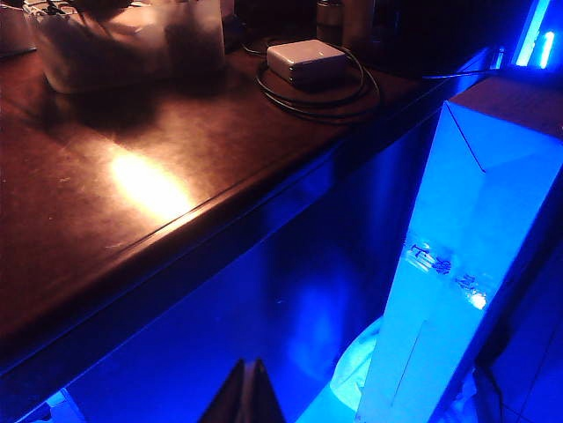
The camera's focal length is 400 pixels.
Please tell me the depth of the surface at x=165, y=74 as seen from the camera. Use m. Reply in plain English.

Relative to the camera, the surface at x=165, y=74 sits at a depth of 0.505 m.

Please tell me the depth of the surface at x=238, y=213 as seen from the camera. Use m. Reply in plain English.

Relative to the camera, the surface at x=238, y=213 sits at a depth of 0.316 m.

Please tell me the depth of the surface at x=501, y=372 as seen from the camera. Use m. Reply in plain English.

Relative to the camera, the surface at x=501, y=372 sits at a depth of 0.965 m.

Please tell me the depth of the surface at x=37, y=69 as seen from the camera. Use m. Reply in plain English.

Relative to the camera, the surface at x=37, y=69 sits at a depth of 0.544 m.

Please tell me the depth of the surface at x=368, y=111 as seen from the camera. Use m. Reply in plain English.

Relative to the camera, the surface at x=368, y=111 sits at a depth of 0.436 m.

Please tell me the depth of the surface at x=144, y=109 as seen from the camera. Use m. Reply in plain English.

Relative to the camera, the surface at x=144, y=109 sits at a depth of 0.445 m.

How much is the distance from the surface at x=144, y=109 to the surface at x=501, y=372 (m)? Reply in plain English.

Taking depth into account, the surface at x=144, y=109 and the surface at x=501, y=372 are 0.988 m apart.

